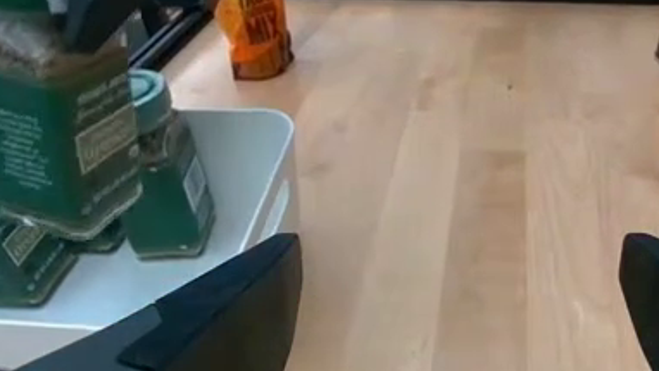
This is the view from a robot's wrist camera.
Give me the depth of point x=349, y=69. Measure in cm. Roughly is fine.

Its depth is about 52 cm.

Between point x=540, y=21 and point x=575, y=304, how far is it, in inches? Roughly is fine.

14 in

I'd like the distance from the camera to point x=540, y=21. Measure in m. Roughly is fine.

Point x=540, y=21 sits about 0.56 m away.

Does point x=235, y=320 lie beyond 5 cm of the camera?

Yes.

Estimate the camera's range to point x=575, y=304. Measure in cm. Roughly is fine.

Maybe 29 cm.

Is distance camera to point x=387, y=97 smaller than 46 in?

Yes.

